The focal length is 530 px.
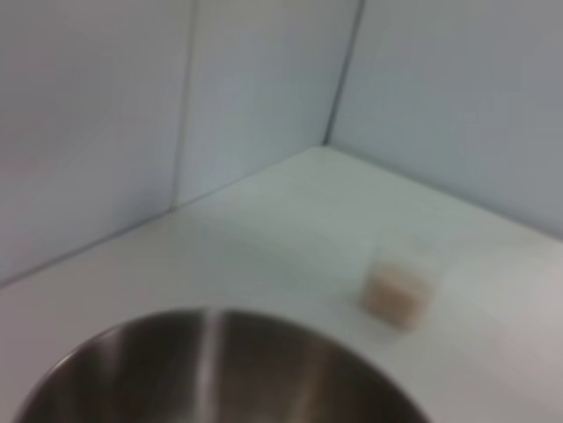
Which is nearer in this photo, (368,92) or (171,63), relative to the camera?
(171,63)

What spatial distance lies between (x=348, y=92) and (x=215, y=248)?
16.44 inches

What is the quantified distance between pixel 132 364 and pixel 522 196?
65.0 cm

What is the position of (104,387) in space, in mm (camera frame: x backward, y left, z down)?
(-322, 102, 104)

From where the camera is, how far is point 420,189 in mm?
850

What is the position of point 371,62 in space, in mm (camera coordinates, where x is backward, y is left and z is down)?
(-832, -148, -234)

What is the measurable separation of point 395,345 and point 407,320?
0.102 feet

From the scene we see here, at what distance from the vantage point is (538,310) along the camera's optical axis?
1.978 ft

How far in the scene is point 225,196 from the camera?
2.244ft

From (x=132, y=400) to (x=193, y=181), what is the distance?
1.087 feet

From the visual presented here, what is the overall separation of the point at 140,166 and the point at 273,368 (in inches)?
10.25

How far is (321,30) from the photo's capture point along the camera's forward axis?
75.5cm

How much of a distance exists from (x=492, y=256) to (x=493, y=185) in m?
0.15

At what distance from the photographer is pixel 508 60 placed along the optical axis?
0.74m

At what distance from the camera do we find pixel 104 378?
0.32 meters

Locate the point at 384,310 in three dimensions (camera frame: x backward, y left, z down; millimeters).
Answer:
(-510, -104, 92)

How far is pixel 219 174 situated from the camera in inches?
26.68

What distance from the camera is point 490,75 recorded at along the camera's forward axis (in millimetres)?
757

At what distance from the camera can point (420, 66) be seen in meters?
0.80

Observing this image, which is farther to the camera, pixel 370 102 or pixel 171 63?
pixel 370 102

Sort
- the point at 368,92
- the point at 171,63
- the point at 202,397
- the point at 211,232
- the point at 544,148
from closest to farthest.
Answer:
1. the point at 202,397
2. the point at 171,63
3. the point at 211,232
4. the point at 544,148
5. the point at 368,92

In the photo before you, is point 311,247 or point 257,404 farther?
point 311,247

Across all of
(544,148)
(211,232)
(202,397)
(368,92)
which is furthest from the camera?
(368,92)
